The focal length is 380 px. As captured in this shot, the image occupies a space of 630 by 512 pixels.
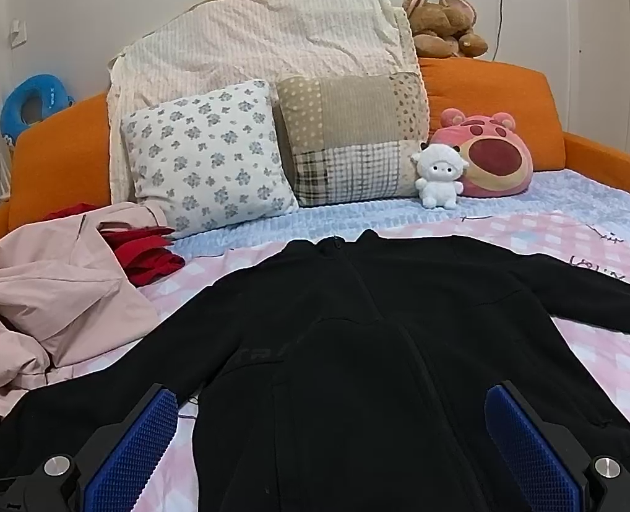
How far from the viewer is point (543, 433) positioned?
7.6 centimetres

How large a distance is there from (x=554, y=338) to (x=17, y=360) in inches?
28.15

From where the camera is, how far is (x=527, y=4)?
1260 mm

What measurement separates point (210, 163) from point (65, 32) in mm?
1029

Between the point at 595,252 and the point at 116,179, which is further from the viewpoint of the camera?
the point at 116,179

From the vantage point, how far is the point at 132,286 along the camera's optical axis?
2.038 ft

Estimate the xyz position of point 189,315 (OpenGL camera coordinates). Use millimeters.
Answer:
(-203, -94, -587)

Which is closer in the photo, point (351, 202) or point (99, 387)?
point (99, 387)

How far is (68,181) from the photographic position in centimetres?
98.3

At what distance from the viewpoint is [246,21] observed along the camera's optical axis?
3.630 ft

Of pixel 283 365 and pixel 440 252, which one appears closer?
pixel 283 365

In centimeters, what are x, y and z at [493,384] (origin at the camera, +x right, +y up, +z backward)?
(20.0, -14.2, -37.5)

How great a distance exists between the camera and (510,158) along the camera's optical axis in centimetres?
99.5

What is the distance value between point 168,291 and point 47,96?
1.142 m

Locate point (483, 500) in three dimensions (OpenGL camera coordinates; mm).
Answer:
(144, -208, -253)

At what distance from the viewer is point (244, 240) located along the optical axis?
0.868 m

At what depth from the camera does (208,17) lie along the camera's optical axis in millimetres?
1108

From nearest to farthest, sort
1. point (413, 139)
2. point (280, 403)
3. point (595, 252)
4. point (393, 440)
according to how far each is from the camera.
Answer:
point (393, 440) → point (280, 403) → point (595, 252) → point (413, 139)

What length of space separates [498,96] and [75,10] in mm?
1648

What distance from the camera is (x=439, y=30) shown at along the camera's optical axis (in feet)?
3.712

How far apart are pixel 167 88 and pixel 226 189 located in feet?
1.520

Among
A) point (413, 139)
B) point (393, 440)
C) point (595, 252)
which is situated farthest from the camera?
point (413, 139)

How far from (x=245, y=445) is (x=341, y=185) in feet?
2.484
